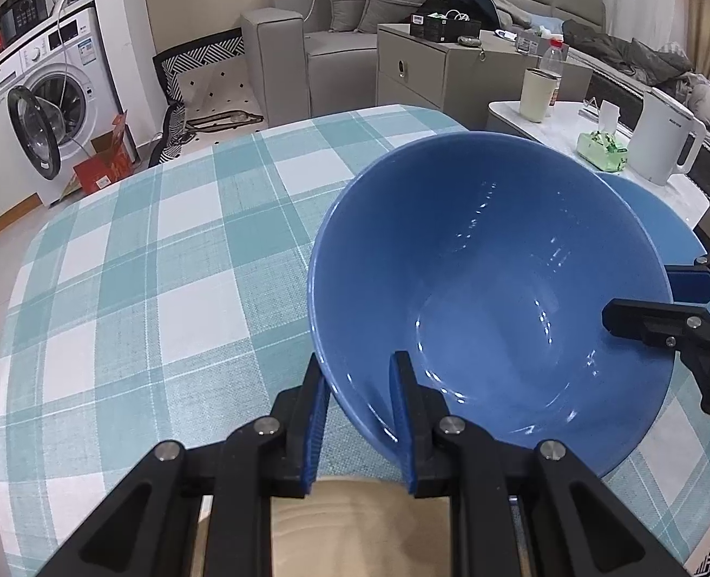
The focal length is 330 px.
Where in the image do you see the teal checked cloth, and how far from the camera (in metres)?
(149, 284), 0.270 metres

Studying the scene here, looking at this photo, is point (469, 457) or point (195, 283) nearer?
point (469, 457)

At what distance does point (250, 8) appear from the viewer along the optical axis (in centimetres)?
130.0

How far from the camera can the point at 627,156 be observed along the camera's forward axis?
1.763 feet

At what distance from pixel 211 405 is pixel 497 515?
20.6 centimetres

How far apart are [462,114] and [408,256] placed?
0.844 meters

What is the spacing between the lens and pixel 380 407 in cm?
11.5

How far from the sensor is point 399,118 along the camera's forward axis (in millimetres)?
452

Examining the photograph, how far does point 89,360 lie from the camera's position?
22.0cm

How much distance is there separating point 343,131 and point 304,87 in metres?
0.979

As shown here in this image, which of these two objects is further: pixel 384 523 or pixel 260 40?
pixel 260 40

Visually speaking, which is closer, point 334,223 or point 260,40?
point 334,223

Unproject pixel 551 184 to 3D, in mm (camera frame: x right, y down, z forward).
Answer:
(108, -57, 154)

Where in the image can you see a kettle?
[668, 144]

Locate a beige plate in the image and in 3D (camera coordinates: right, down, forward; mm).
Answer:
[365,544], at (5, 145, 146)

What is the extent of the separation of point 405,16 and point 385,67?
0.627m

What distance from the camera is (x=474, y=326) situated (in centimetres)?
18.4

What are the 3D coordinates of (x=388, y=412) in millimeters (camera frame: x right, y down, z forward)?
(12, 46, 116)

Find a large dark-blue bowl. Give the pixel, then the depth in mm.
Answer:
[490, 295], 187 mm

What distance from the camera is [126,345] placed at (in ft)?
0.758

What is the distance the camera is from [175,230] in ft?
1.027
